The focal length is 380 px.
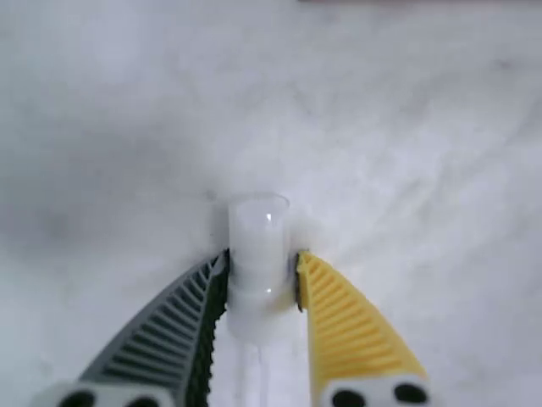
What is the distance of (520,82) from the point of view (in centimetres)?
11.3

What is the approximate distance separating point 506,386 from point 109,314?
0.504 feet

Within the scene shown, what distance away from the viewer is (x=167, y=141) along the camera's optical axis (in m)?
0.117

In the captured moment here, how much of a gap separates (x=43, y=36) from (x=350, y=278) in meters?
0.120

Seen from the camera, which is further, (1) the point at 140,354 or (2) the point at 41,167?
(2) the point at 41,167

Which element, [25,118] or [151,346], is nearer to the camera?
[151,346]

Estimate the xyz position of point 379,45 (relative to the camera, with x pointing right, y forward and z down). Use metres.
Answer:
(0.031, 0.109, -0.045)

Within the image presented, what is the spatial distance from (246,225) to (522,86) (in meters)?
0.091

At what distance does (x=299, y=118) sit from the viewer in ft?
0.379

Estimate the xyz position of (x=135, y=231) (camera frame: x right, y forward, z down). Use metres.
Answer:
(-0.045, 0.126, 0.009)

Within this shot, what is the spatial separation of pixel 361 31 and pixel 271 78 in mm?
28

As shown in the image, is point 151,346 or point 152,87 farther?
point 152,87

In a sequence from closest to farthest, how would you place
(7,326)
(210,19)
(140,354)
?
1. (140,354)
2. (210,19)
3. (7,326)

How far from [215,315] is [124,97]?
0.069 meters

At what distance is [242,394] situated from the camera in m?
0.150

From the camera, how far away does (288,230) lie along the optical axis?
0.123 metres

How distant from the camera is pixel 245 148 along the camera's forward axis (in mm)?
118

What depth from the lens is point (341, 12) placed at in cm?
10.6

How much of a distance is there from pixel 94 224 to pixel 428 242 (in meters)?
0.111

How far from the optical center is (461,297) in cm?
13.6

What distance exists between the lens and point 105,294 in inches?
5.27

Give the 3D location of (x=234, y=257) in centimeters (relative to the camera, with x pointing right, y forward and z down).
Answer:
(-1.2, 11.9, 1.6)

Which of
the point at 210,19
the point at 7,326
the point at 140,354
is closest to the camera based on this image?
the point at 140,354
